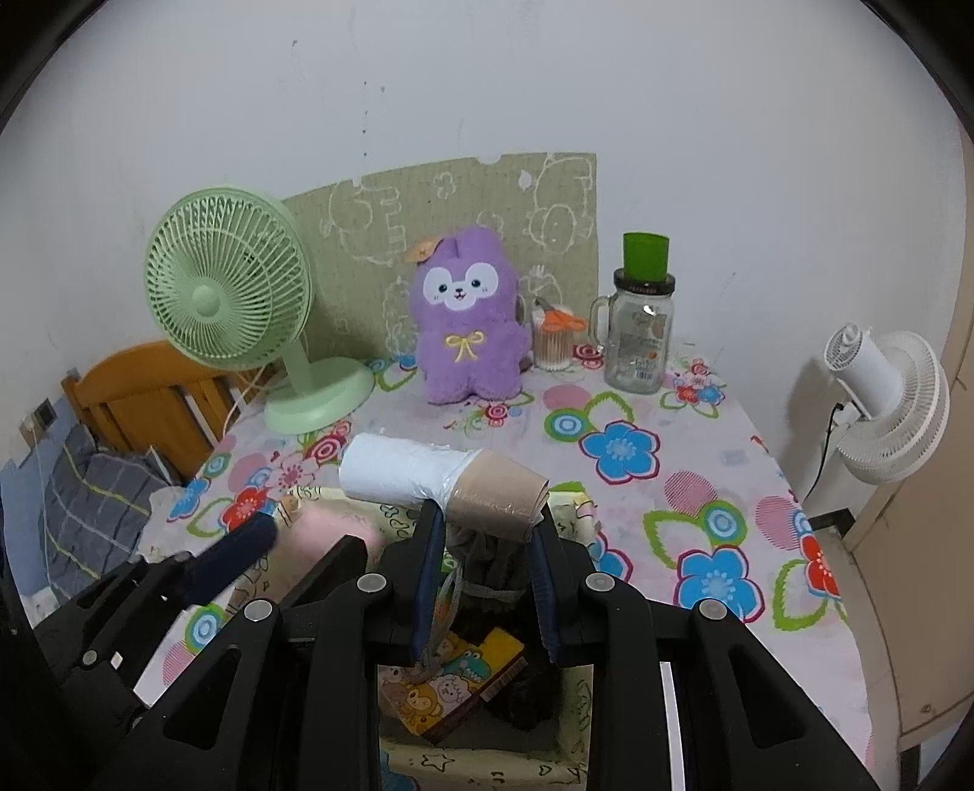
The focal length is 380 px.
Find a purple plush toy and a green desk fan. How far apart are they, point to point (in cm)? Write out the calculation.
Purple plush toy: at (472, 347), depth ≈ 41.9 cm
Green desk fan: at (228, 268), depth ≈ 27.5 cm
Gap in the image plane ≈ 23.7 cm
Depth gap = 41.9 − 27.5 = 14.4 cm
Total distance = √(gap in the image plane² + depth gap²) = √(23.7² + 14.4²) = 27.7 cm
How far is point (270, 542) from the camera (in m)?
0.136
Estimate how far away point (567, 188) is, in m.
0.415
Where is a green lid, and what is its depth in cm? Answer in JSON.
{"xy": [644, 251], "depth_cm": 33.8}
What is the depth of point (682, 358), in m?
0.481
